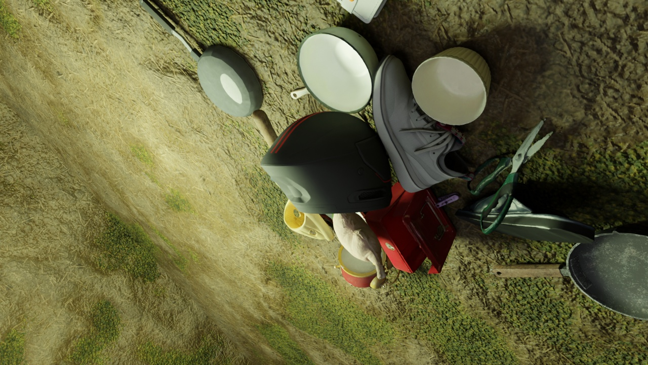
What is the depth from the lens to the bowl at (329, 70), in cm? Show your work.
Edge pixels: (345, 27), (327, 108)
True size across the line of sight ≈ 14.2 cm
Size in the image = √((345 - 327)² + (108 - 27)²) = 83 px
Focal length ≈ 460 px
Distance from the camera = focal length × true size / size in the image = 460 × 14.2 / 83 = 78.7 cm
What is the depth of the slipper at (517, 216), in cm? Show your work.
Edge pixels: (466, 206), (593, 240)
True size across the line of sight ≈ 22.2 cm
Size in the image = √((593 - 466)² + (240 - 206)²) = 131 px
Distance from the camera = focal length × true size / size in the image = 460 × 22.2 / 131 = 78.0 cm
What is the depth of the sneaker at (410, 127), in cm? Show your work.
Edge pixels: (385, 57), (440, 182)
True size across the line of sight ≈ 23.0 cm
Size in the image = √((440 - 385)² + (182 - 57)²) = 137 px
Distance from the camera = focal length × true size / size in the image = 460 × 23.0 / 137 = 77.2 cm
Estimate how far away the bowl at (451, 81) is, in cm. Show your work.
Edge pixels: (411, 85), (490, 85)
True size across the line of sight ≈ 11.9 cm
Size in the image = 490 - 411 = 79 px
Distance from the camera = focal length × true size / size in the image = 460 × 11.9 / 79 = 69.3 cm
